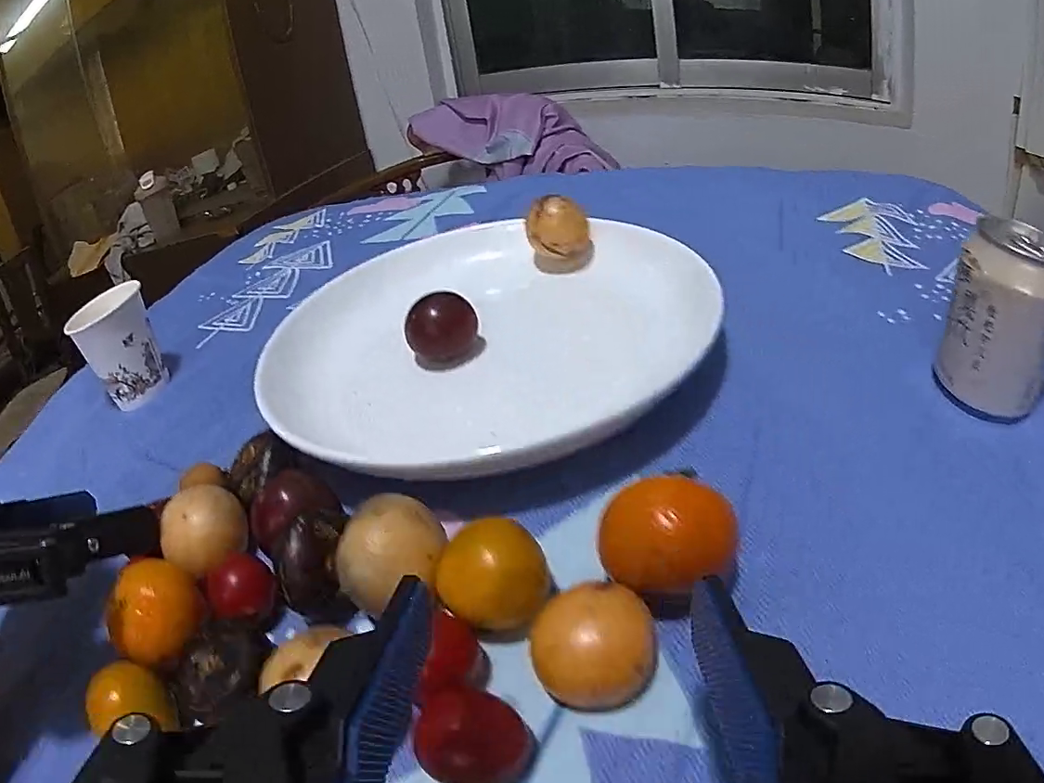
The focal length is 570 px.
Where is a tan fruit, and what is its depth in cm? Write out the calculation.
Position in the image: (557, 233)
Opposite edges: (528, 242), (590, 226)
Span in pixels = sqrt((590 - 528)**2 + (242 - 226)**2) = 64 px
True span ~ 4.2 cm
Depth = focal length * true span / span in pixels = 570 * 4.2 / 64 = 37.4 cm
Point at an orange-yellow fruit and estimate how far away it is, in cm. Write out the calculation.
Position in the image: (594, 646)
Opposite edges: (530, 656), (655, 637)
Span in pixels = sqrt((655 - 530)**2 + (656 - 637)**2) = 126 px
True span ~ 3.7 cm
Depth = focal length * true span / span in pixels = 570 * 3.7 / 126 = 16.7 cm
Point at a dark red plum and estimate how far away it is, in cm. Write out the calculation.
Position in the image: (441, 327)
Opposite edges: (425, 295), (460, 365)
Span in pixels = sqrt((460 - 425)**2 + (365 - 295)**2) = 78 px
True span ~ 4.3 cm
Depth = focal length * true span / span in pixels = 570 * 4.3 / 78 = 31.4 cm
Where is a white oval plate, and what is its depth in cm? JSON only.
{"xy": [339, 423], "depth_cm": 27.6}
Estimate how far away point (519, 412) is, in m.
0.268
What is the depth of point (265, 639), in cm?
17.7
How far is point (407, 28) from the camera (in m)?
1.117
